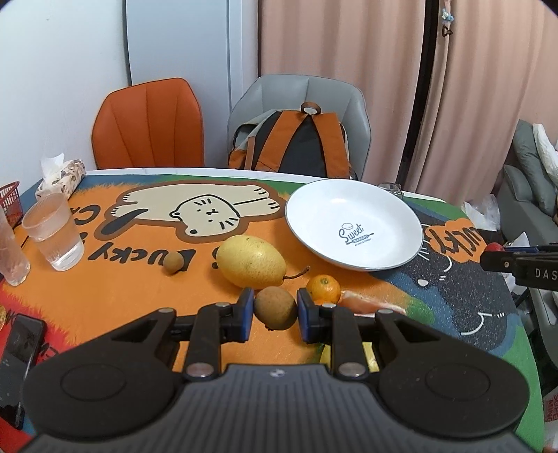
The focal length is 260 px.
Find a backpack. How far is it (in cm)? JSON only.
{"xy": [297, 142], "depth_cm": 72.1}
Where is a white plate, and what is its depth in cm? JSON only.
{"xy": [357, 225], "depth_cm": 39.9}
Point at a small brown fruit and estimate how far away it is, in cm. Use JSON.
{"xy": [274, 304], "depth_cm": 14.2}
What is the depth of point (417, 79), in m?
1.16
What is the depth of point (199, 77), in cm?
91.8
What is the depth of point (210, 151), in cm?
109.2
